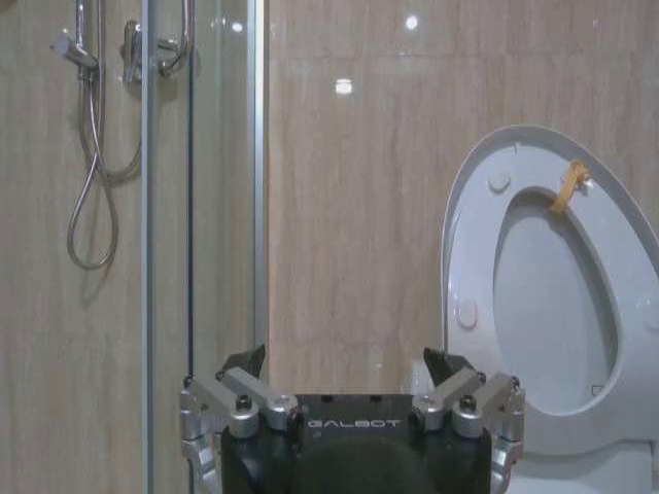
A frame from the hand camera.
### Range to the spot at pixel column 178, row 141? Roughly is fine.
about 53 cm

### Can you tell if the lid seen at column 469, row 257 is more than 90 cm away from the camera? Return a boolean.
false

### The spot at pixel column 609, row 392 is how far from the camera? Roughly is fine.
about 50 cm

### Check which of the spot at pixel column 75, row 28 and the spot at pixel column 629, row 364 is farther from the camera.
the spot at pixel column 75, row 28

### How far does the camera sit from the spot at pixel column 93, row 413? Roughly is fine.
about 95 cm

